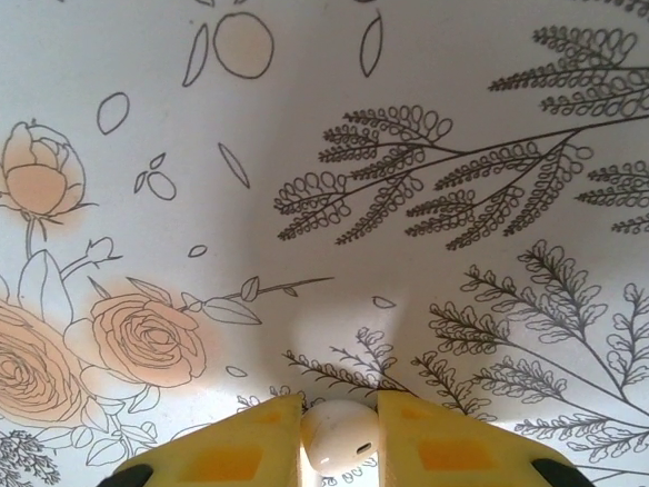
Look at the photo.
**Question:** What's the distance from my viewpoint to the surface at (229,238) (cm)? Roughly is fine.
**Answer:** That's 8 centimeters.

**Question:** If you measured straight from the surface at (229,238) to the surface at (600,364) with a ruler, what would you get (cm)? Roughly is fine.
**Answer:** 7 centimeters or so.

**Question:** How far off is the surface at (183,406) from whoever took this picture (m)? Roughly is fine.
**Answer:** 0.10 meters or so.

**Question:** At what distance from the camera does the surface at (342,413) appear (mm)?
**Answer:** Depth: 88 millimeters.

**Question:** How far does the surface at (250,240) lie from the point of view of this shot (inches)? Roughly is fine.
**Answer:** 3 inches.

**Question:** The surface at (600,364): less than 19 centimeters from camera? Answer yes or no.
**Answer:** yes

